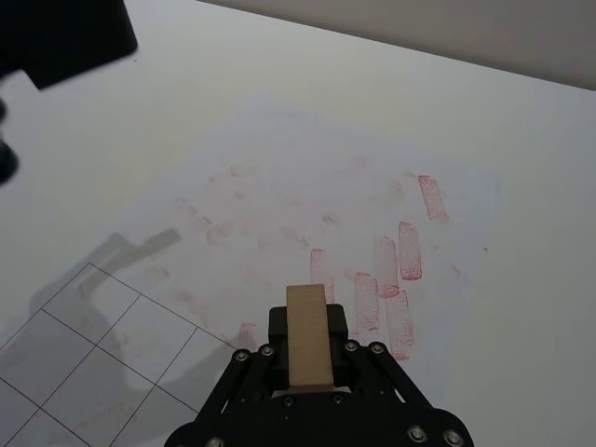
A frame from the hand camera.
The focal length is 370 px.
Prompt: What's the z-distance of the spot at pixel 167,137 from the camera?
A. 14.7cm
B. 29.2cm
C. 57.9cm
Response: B

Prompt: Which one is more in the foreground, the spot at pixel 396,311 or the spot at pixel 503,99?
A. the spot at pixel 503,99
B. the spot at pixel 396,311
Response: B

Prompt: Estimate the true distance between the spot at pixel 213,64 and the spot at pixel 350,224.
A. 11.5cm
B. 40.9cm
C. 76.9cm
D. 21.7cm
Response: D

